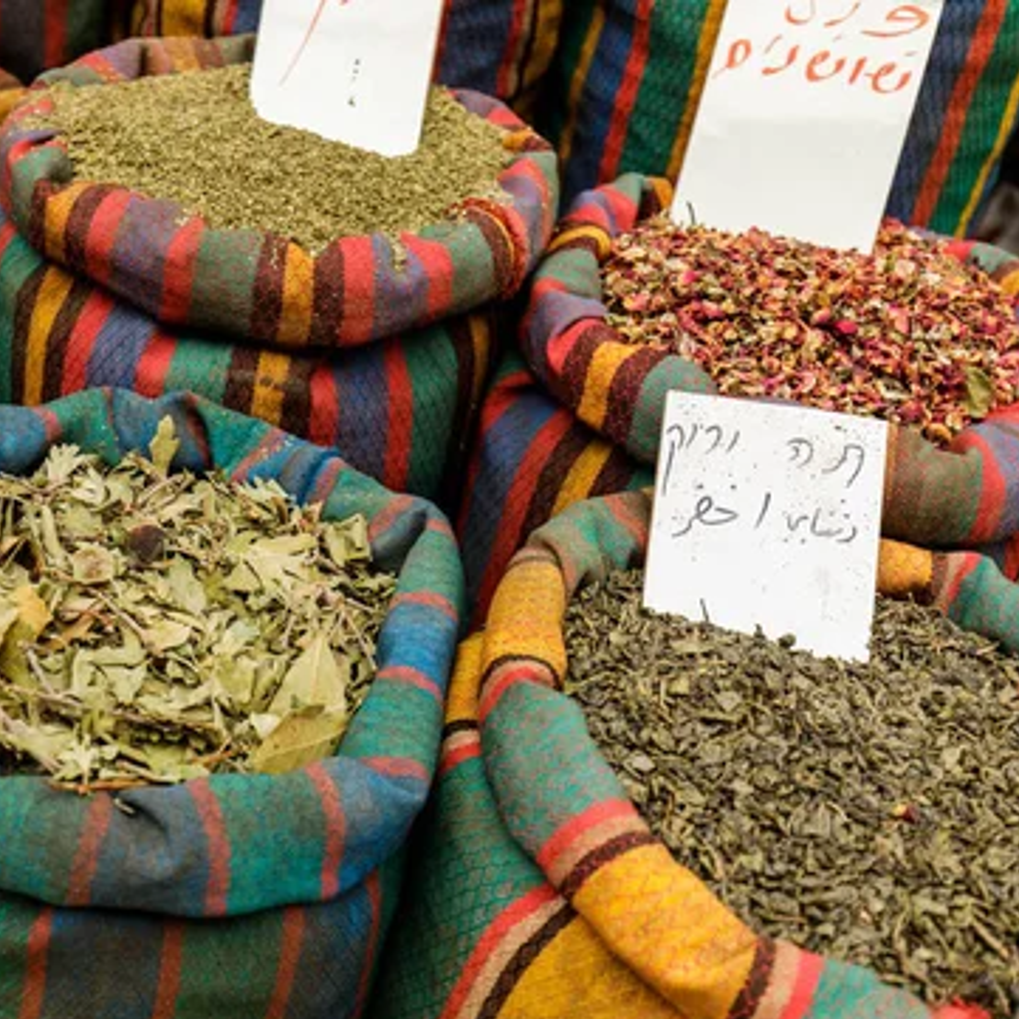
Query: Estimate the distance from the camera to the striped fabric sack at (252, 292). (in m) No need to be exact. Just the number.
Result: 1.3
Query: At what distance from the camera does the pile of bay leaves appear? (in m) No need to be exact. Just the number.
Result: 1.2
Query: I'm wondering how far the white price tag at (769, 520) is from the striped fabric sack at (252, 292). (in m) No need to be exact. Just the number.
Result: 0.3
